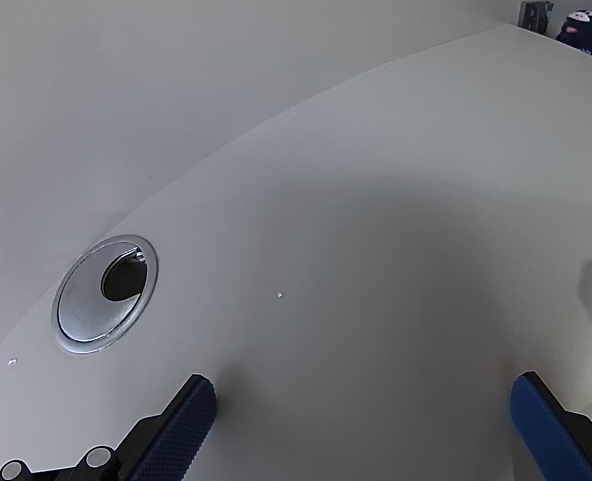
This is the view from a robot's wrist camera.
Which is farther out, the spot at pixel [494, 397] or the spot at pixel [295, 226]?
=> The spot at pixel [295, 226] is more distant.
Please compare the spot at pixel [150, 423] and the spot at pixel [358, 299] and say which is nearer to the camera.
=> The spot at pixel [150, 423].
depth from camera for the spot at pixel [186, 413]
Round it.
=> 10 cm or so.
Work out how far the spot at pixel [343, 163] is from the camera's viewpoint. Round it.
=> Looks like 18 cm.
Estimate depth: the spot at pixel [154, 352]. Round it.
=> Roughly 13 cm.
